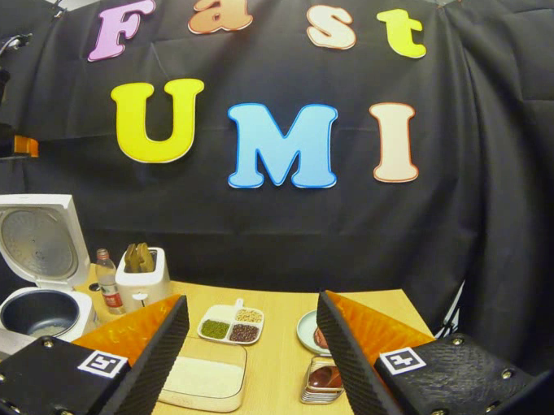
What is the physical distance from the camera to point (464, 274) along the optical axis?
744 mm

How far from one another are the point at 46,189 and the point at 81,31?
2.583 feet

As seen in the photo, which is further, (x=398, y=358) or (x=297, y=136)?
(x=297, y=136)

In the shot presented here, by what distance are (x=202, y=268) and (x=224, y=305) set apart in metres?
0.245

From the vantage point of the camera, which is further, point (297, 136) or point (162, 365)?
point (297, 136)

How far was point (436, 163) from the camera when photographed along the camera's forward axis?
30.81 inches

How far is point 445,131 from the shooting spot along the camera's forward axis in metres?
0.755

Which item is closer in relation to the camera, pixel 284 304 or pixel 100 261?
pixel 100 261

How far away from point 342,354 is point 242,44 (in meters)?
0.892

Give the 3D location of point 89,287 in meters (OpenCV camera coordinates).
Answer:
(-0.577, 0.303, 0.631)

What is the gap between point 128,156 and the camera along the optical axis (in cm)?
74.8

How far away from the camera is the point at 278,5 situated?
2.118ft

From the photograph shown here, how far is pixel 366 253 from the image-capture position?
85.2 cm

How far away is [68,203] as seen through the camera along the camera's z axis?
336 millimetres

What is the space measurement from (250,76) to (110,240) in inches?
32.69

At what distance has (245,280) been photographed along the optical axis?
879 millimetres

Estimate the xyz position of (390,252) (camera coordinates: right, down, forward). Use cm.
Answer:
(39.8, 18.5, 84.9)
